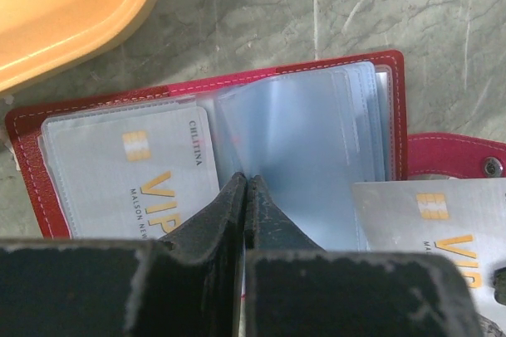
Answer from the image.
Gripper aimed at the orange tray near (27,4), within 4 cm?
No.
left or right of the gripper, the pale VIP card near (130,163)?
left
How much more must the gripper move forward for its fingers to be level with the orange tray in centimetres? Number only.
3.0
Quick one: depth of the pale VIP card near (130,163) in centimetres? Number only.
13.6
